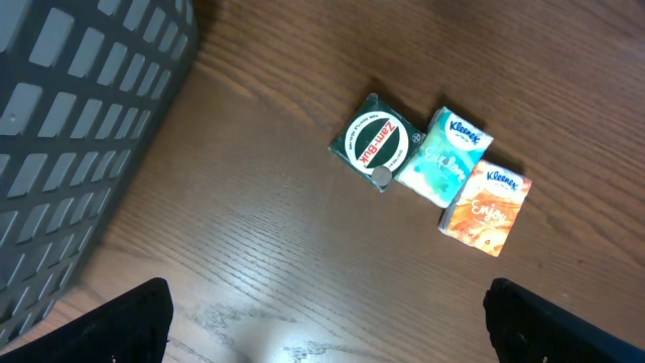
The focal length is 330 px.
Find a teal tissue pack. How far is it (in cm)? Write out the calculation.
Pixel: (435, 172)
Edge pixels: (421, 194), (467, 122)
Size in pixels = √((467 − 421)² + (194 − 122)²) = 85 px
Real size ≈ 7.3 cm
Distance = focal length × real size ÷ size in pixels = 330 × 7.3 ÷ 85 = 28.3 cm
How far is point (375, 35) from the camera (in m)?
0.304
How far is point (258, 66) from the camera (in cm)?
30.7
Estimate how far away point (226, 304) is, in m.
0.322
